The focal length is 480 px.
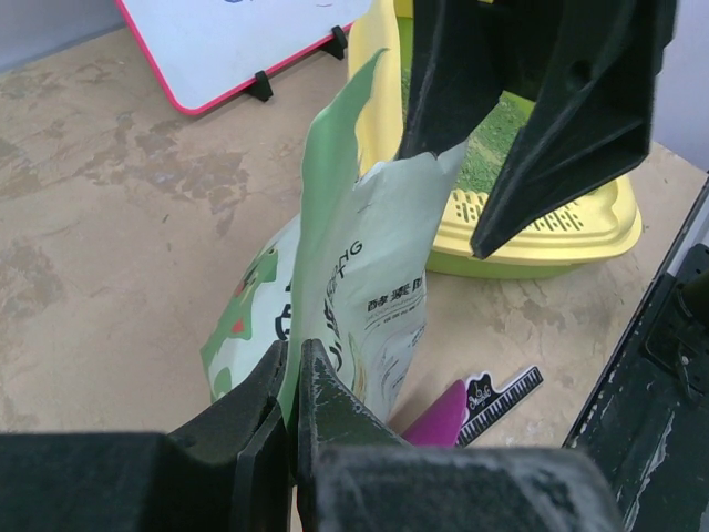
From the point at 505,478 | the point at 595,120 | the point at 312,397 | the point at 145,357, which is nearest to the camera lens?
the point at 505,478

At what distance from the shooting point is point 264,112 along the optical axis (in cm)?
57.4

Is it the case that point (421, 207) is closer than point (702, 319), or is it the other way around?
point (421, 207)

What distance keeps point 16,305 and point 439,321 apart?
38.0cm

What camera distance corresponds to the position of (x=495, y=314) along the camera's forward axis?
0.489 m

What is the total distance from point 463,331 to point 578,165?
0.936ft

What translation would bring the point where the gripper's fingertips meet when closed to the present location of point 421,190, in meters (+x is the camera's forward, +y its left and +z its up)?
(0.082, -0.049, 0.062)

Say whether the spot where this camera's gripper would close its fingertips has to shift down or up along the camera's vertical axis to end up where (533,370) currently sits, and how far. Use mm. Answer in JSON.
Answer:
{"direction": "down", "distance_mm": 71}

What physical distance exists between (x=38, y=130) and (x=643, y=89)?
1.799ft

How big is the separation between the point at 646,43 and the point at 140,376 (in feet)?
1.255

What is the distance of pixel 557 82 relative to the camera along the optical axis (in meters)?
0.166

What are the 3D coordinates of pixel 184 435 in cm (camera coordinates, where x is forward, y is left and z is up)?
(7.4, 2.7, -2.7)

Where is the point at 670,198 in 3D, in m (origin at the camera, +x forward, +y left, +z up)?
(0.651, -0.416, 0.088)

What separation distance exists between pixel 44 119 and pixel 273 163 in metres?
0.253

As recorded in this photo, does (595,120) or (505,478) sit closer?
(505,478)

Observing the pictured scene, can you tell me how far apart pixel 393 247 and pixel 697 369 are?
1.406 ft

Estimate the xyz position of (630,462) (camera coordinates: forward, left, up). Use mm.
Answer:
(428, -242, -173)

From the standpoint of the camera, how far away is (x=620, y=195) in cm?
45.6

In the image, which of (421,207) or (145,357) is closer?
(421,207)

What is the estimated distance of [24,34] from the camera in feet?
1.778

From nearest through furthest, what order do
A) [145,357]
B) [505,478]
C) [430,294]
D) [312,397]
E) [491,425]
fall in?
[505,478] → [312,397] → [145,357] → [491,425] → [430,294]

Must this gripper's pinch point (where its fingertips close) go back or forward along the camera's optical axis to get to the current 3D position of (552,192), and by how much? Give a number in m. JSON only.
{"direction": "forward", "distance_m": 0.060}

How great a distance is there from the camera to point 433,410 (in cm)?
36.9

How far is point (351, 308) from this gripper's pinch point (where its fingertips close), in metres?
0.080

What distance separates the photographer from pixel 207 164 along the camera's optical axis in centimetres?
51.2

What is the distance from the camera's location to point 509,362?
0.462 metres

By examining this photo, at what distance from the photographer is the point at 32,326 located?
0.378 m
